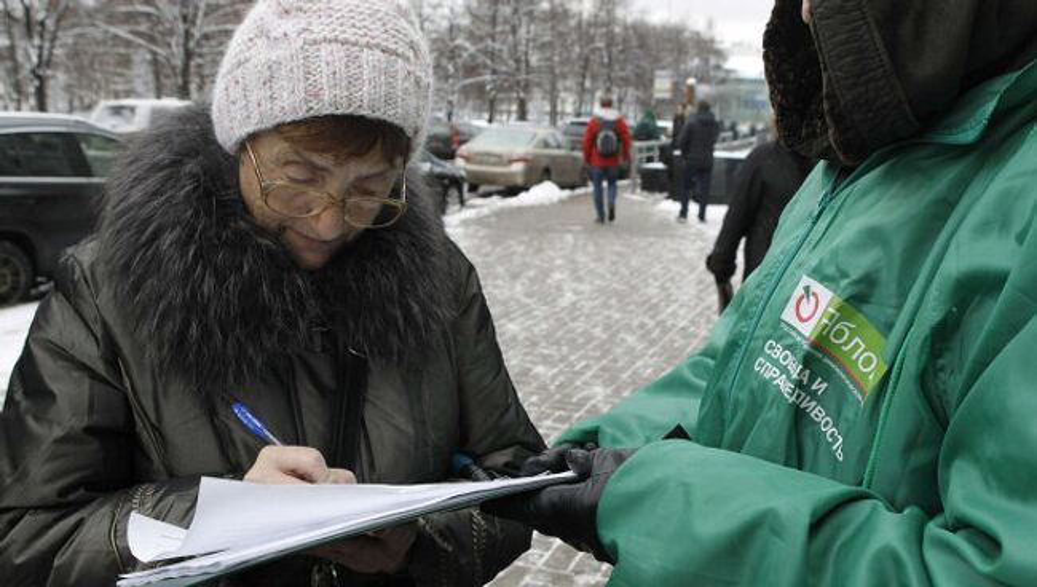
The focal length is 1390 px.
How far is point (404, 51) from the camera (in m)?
1.28
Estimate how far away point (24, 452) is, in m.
1.19
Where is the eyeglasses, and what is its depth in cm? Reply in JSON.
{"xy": [324, 200], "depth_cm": 126.3}
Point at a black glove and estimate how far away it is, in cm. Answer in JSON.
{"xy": [565, 498], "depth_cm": 109.5}
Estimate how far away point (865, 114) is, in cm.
107.7
